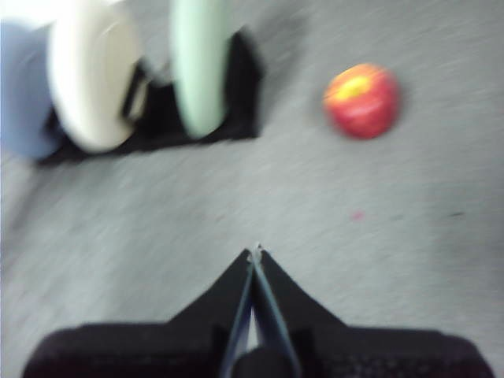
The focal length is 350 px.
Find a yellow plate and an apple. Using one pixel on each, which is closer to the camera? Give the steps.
Yellow plate: at (90, 78), depth ≈ 39.1 cm
Apple: at (361, 100), depth ≈ 35.5 cm
Depths: 35.5 < 39.1
Answer: apple
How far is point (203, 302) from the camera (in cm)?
8.8
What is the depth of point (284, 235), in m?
0.39
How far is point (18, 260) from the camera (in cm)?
51.9
